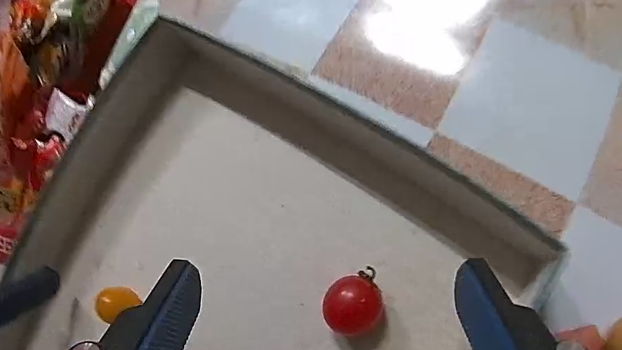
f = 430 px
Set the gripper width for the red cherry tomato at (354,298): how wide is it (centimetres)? 2.2
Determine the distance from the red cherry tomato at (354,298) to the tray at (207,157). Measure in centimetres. 10.1
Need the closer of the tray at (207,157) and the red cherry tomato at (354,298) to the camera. red cherry tomato
